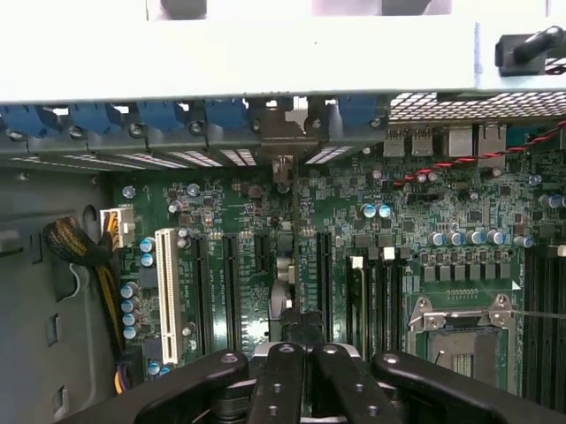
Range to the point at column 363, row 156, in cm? About 22.8 cm from the camera.
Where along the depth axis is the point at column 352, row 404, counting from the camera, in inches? 3.0 in.
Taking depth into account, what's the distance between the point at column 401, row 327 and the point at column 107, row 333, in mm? About 195 mm, straight-line.
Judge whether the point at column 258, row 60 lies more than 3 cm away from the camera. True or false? true
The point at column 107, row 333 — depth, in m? About 0.224 m from the camera.
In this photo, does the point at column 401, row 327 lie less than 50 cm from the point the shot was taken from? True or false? true
